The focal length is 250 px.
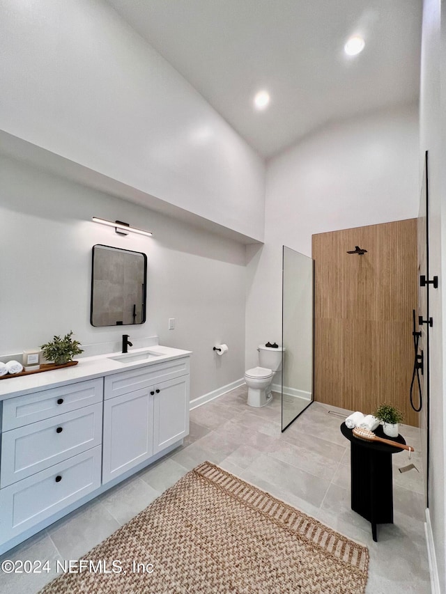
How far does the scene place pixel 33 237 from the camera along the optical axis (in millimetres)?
1847

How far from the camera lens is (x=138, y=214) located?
2.55 meters

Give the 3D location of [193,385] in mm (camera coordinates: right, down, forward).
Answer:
(-367, 1097, 3139)

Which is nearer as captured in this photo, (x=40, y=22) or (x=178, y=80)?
(x=40, y=22)

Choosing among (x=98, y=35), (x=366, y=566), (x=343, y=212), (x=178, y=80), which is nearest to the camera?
(x=366, y=566)

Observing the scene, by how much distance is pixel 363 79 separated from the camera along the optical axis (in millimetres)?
2604

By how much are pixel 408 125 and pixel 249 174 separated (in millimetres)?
1856

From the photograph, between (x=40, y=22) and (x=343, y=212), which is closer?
(x=40, y=22)

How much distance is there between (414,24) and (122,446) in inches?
157

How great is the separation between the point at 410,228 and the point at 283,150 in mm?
2085

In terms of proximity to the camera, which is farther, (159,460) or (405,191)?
(405,191)

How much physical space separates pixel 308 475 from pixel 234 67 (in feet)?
12.1

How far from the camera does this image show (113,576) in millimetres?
1234

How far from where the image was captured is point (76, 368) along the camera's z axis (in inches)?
70.9

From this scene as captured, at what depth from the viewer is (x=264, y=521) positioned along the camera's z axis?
1.55 m

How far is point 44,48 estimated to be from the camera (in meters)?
1.59

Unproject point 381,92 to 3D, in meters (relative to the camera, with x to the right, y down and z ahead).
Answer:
(1.71, -2.20, 2.73)

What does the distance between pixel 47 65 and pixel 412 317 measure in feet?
12.3

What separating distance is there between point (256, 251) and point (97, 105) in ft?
8.84

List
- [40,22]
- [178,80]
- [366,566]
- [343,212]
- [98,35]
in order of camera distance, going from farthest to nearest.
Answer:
1. [343,212]
2. [178,80]
3. [98,35]
4. [40,22]
5. [366,566]

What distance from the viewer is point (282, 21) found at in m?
2.08

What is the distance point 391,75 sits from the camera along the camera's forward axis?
2.52 meters

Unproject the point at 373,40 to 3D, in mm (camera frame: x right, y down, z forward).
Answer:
(1318, -2240, 2213)
